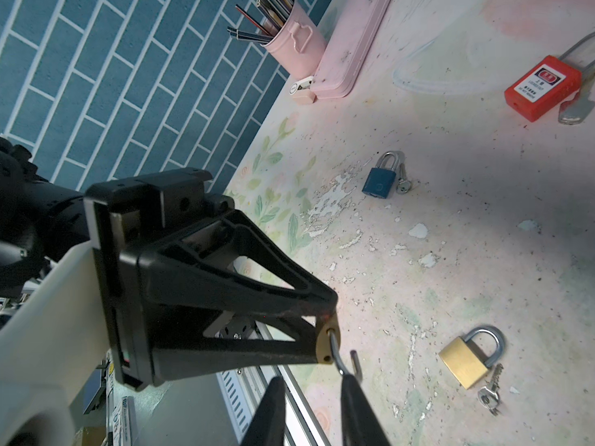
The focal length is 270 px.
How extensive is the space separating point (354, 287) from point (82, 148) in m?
0.60

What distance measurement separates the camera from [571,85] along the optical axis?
0.814 feet

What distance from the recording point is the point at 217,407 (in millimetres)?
460

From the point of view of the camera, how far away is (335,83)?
1.558 feet

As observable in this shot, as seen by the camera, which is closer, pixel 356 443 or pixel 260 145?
pixel 356 443

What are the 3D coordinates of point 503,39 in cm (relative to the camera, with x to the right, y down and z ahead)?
(24.6, -20.5, 32.4)

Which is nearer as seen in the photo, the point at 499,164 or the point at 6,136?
the point at 499,164

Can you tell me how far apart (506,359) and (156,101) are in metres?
0.71

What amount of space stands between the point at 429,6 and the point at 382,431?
0.54 metres

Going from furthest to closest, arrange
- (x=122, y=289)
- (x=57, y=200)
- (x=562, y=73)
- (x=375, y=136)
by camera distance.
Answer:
(x=375, y=136), (x=562, y=73), (x=57, y=200), (x=122, y=289)

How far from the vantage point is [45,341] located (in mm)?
91

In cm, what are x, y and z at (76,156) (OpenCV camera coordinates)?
(-44.8, -12.6, 58.2)

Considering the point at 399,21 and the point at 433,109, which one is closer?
the point at 433,109

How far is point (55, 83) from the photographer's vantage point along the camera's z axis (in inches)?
20.54

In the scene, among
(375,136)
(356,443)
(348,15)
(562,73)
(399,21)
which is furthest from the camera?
(348,15)

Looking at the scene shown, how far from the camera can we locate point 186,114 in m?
0.65

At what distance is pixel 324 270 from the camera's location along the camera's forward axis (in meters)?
0.40

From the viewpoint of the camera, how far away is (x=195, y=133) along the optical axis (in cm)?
67.5

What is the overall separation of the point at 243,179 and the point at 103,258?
0.55 m

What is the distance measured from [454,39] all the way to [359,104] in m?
0.15

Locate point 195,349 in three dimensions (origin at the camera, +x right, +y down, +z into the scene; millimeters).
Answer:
(-46, 54, 124)

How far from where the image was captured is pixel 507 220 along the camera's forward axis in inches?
10.26

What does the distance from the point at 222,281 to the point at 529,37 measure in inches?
16.22
